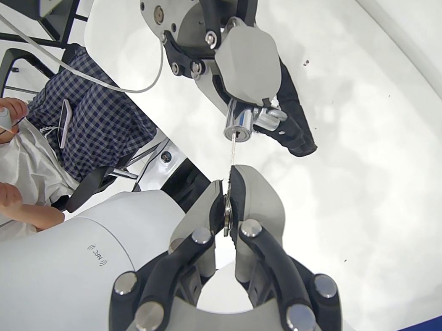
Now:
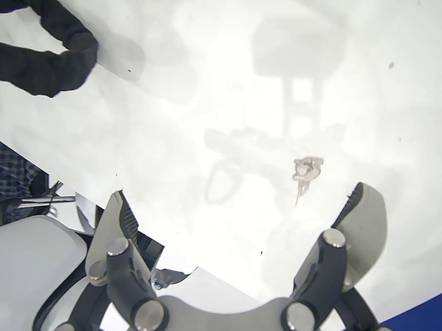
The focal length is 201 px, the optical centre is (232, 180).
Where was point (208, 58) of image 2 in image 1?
[370, 140]
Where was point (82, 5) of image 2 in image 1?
[303, 81]
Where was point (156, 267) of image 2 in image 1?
hidden
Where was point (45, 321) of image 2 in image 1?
hidden
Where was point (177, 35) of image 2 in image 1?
[358, 122]
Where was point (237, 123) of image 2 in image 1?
[369, 178]
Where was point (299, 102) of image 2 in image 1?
[412, 179]
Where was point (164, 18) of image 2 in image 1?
[354, 111]
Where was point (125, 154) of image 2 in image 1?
[278, 172]
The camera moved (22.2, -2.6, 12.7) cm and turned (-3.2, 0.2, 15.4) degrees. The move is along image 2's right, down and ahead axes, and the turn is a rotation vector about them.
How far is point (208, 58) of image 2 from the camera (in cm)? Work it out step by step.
Same point in image 1: (370, 140)
Lens distortion: too large to triangulate
Depth by eye ≈ 18.5 cm
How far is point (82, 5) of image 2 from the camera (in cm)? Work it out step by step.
Same point in image 1: (303, 81)
Lens distortion: too large to triangulate
Depth by eye ≈ 19.0 cm
